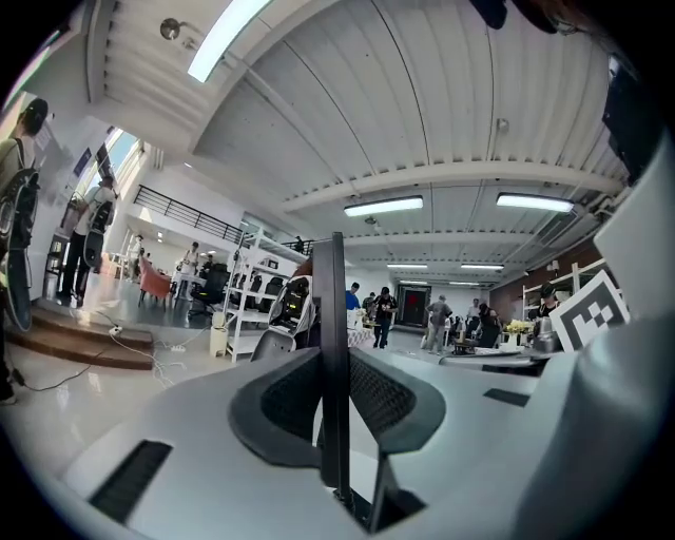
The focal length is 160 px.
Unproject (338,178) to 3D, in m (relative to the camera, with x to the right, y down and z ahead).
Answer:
(0.071, -1.432, 2.232)

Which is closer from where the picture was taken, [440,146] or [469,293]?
[440,146]

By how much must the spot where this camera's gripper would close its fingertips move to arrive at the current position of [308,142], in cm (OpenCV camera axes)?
(-31.5, -164.9, 152.4)

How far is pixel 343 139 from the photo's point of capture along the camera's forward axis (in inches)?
60.38

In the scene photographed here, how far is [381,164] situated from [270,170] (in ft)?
5.558

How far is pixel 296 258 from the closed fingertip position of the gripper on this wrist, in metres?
3.201

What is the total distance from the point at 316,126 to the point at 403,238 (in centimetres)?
297.6

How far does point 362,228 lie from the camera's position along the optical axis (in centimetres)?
375.7

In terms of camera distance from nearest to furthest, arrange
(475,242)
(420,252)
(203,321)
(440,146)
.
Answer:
1. (440,146)
2. (203,321)
3. (475,242)
4. (420,252)

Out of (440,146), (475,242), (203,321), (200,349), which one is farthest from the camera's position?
(475,242)

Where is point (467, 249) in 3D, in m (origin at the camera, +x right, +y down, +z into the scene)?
(3.607, -0.604, 3.505)

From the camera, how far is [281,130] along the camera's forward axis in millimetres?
1456

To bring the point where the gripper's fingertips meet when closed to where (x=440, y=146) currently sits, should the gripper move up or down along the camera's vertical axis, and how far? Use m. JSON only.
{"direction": "up", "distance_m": 1.459}

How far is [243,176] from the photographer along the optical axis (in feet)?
7.492

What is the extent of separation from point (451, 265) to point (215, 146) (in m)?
6.347

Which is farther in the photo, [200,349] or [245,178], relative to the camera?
[245,178]

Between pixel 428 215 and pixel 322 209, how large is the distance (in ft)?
6.987

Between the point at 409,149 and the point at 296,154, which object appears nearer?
the point at 409,149

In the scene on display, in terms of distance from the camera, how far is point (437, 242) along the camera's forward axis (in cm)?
322.5

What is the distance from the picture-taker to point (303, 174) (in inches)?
88.14

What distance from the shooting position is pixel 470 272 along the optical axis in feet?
14.756

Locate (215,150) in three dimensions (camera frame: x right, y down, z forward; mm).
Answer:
(-1770, -1835, 1709)

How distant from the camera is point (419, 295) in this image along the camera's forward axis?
17.934 ft

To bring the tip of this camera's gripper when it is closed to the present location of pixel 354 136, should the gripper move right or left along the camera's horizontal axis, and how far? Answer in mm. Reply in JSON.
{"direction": "right", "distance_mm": 234}

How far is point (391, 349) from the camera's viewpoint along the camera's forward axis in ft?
12.886

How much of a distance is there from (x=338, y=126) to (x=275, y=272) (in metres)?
2.227

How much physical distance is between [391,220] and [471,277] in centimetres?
408.5
